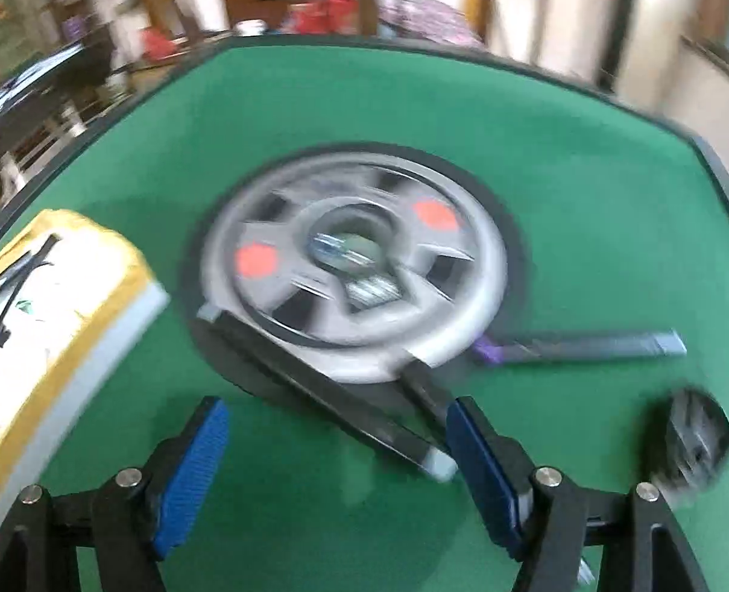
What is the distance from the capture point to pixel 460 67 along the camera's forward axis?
17.08 inches

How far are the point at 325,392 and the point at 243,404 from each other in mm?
46

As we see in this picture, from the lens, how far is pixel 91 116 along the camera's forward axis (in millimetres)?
1804

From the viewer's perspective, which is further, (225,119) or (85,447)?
(225,119)

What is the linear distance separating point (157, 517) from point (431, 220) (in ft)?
0.770

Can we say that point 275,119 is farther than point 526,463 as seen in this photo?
Yes

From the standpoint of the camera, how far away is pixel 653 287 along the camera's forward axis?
0.217 m

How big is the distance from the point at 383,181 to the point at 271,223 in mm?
92

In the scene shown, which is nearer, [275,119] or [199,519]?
[199,519]

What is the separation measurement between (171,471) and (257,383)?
115mm

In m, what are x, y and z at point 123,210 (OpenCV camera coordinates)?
(-0.215, -0.079, 0.276)

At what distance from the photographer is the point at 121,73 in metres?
1.891

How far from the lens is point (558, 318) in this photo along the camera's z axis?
0.206 m

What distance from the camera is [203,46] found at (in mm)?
1077

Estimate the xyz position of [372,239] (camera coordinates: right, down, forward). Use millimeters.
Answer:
(6, -37, 241)

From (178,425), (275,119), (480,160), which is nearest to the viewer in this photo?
(178,425)

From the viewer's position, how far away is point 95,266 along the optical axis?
192mm

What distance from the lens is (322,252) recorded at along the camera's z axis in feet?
0.772

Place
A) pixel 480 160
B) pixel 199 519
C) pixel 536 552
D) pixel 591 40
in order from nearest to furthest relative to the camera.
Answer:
1. pixel 536 552
2. pixel 199 519
3. pixel 480 160
4. pixel 591 40

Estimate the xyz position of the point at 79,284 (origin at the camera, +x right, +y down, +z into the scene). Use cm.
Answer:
(-18.3, -0.8, 18.7)

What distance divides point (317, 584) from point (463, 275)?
0.189 meters

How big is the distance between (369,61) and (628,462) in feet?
1.740

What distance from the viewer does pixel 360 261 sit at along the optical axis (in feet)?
0.756
